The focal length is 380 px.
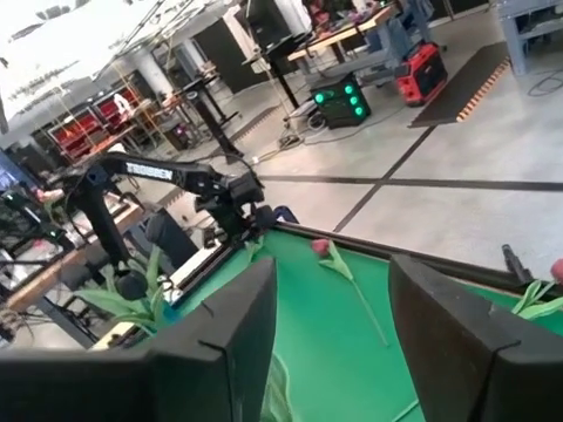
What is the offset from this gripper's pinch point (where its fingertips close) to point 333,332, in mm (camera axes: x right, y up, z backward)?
(72, -182, -518)

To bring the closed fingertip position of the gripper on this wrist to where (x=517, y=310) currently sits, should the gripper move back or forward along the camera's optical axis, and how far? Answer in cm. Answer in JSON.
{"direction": "forward", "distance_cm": 36.4}

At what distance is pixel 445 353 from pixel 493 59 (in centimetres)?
386.4

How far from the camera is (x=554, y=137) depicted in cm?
201.6

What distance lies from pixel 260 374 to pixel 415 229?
2.090 m

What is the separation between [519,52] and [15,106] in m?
5.374

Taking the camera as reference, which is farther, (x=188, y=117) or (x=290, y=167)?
(x=188, y=117)

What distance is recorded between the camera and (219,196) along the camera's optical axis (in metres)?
0.861

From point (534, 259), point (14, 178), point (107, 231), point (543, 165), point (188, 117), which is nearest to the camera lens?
point (107, 231)

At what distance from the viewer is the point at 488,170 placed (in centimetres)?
210.2

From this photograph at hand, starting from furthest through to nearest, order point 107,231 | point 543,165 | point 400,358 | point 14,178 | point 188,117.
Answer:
point 188,117, point 14,178, point 543,165, point 107,231, point 400,358

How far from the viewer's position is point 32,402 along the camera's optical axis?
0.121 feet

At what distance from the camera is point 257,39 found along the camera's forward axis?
4172mm

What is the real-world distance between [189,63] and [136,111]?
3.296 ft

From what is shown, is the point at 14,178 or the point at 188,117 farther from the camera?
the point at 188,117

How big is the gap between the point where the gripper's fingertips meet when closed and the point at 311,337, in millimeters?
575

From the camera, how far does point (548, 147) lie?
6.495 feet

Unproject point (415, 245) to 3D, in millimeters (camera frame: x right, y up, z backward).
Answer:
(690, -176, -1937)

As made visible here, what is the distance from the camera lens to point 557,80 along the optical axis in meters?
2.443

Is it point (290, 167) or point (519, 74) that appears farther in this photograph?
point (290, 167)

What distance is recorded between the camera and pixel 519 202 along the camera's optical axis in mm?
1789

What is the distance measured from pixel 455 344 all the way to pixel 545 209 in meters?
1.967

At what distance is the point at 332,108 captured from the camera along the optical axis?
3.778 m

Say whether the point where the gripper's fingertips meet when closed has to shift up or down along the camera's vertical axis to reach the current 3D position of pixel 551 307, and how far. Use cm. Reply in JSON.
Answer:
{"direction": "down", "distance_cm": 9.9}

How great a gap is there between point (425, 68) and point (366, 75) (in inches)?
26.36

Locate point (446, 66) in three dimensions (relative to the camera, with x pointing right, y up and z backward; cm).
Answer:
(161.5, 141.8, -365.5)

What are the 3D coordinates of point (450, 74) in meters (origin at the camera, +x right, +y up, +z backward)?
(1.572, 1.267, -3.460)
